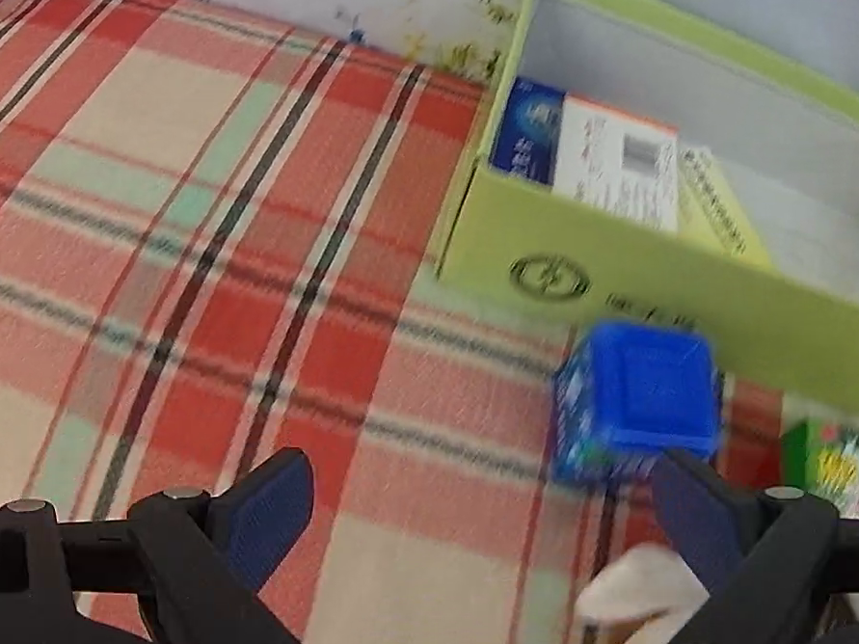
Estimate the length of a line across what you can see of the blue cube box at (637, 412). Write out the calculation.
True size ≈ 6.3 cm
Endpoints: (634, 478), (642, 324)
Size in pixels = √((642 − 634)² + (478 − 324)²) = 154 px
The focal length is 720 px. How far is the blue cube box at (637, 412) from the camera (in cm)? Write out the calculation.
Distance = focal length × true size / size in pixels = 720 × 6.3 / 154 = 29.5 cm
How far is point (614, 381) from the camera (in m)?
0.270
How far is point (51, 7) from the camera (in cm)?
36.7
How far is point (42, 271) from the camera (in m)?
0.282
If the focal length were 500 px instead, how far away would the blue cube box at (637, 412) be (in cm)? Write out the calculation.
Distance = focal length × true size / size in pixels = 500 × 6.3 / 154 = 20.5 cm
